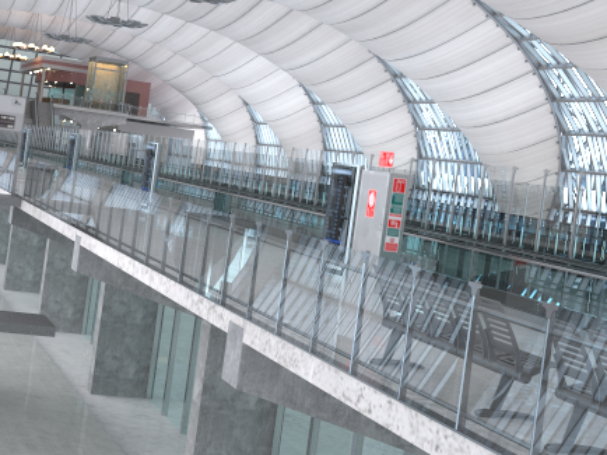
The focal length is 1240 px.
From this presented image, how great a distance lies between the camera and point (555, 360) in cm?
794

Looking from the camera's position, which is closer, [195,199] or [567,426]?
[567,426]

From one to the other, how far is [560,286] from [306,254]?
221 inches

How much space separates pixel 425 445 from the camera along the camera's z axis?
9432 millimetres

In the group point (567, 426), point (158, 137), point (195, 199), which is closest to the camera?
point (567, 426)

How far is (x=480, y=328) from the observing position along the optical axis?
29.0ft

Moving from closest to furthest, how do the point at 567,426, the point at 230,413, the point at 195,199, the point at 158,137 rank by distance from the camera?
the point at 567,426 → the point at 230,413 → the point at 195,199 → the point at 158,137

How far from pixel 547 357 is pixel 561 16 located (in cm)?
4840

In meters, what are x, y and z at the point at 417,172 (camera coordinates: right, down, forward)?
(2.18, -1.07, 24.30)

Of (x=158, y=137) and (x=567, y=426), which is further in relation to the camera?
(x=158, y=137)

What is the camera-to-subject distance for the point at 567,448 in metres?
7.74

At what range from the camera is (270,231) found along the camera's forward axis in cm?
1310

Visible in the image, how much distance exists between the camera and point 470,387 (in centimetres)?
888

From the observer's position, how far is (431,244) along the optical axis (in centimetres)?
2009

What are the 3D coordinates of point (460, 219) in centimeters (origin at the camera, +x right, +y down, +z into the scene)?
(277, -16, 2249)

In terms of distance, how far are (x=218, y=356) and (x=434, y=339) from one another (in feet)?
49.1

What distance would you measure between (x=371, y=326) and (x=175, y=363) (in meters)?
21.8

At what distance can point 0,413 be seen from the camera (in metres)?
29.1

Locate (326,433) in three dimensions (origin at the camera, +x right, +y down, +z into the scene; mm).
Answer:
(380, 3607, 22285)

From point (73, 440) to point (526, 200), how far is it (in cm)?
1242

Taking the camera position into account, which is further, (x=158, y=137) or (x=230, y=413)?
(x=158, y=137)

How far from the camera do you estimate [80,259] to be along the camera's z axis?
22962mm

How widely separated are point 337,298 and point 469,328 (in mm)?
2411
